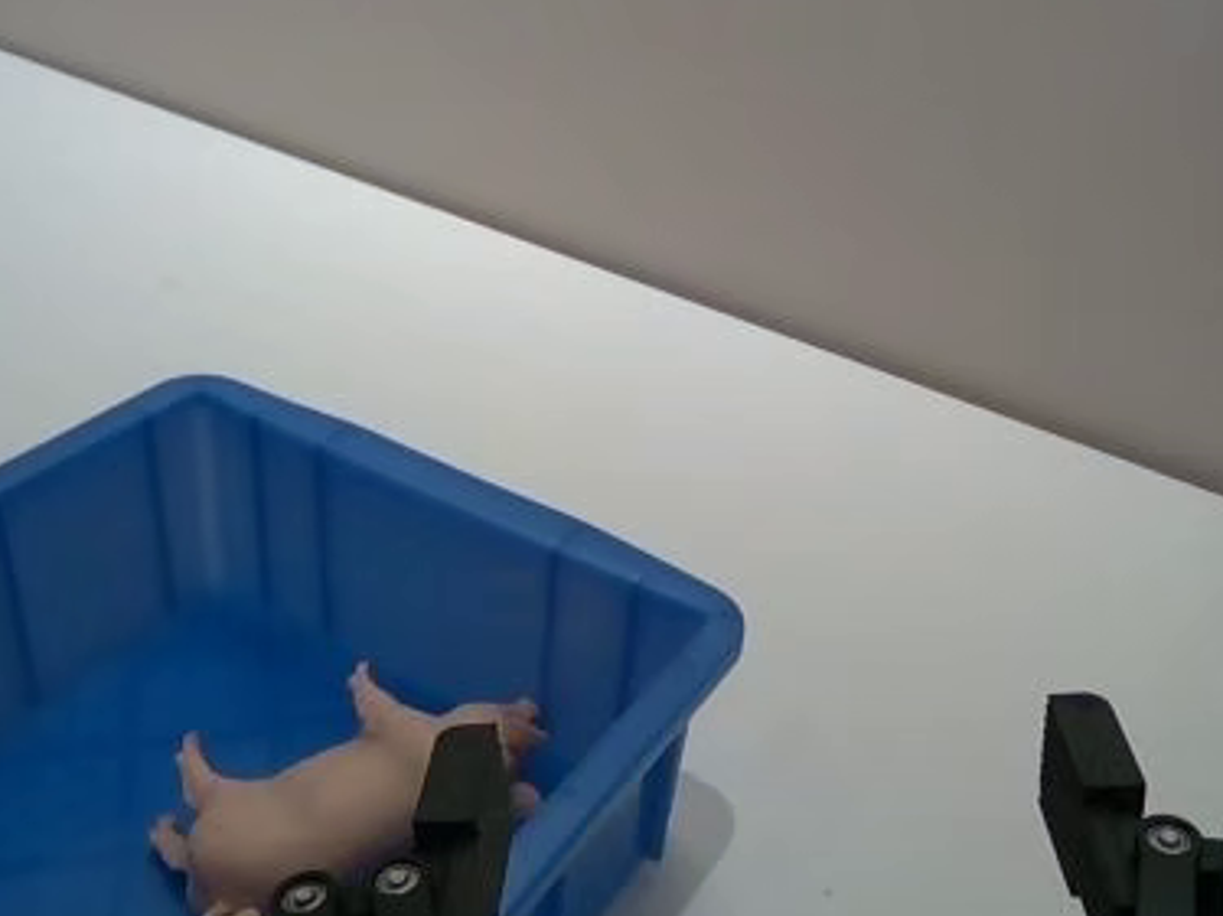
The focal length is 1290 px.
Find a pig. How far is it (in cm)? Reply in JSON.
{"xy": [334, 810], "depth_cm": 29.4}
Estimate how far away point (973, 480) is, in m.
0.496
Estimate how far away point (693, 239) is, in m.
0.598
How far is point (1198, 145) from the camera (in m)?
0.479
